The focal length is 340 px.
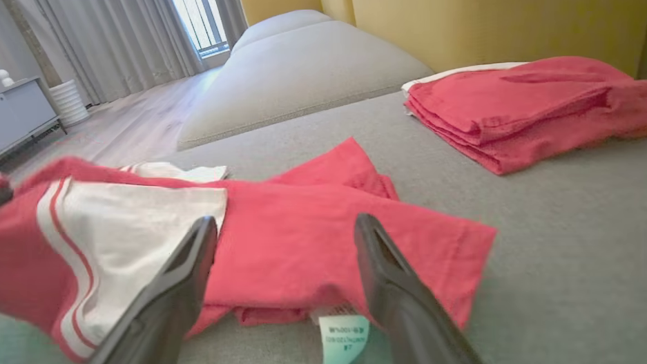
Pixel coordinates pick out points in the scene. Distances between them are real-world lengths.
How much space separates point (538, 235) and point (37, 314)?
1.041 feet

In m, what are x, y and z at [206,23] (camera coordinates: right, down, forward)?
(-1.249, -1.694, 3.574)

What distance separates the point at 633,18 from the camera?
0.604 meters

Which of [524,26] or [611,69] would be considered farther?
[524,26]

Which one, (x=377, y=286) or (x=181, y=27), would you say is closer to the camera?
(x=377, y=286)

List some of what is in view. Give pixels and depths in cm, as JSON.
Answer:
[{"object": "small white care label", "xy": [342, 337], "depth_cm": 16.4}]

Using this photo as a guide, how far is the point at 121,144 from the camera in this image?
1995 millimetres

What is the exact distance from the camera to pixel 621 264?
0.636ft

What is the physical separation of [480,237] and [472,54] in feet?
1.786

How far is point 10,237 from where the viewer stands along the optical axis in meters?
0.189

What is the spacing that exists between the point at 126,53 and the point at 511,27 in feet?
12.864

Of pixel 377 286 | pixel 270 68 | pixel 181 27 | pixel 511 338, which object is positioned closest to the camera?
pixel 377 286

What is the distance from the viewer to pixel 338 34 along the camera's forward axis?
3.642 feet

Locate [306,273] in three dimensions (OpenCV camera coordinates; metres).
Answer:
(-0.010, 0.051, 0.186)

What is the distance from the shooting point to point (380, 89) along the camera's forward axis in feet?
2.179

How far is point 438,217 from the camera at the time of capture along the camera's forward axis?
19.5 cm

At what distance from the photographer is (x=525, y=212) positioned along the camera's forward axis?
0.234 m

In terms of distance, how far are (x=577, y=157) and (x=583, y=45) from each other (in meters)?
0.464
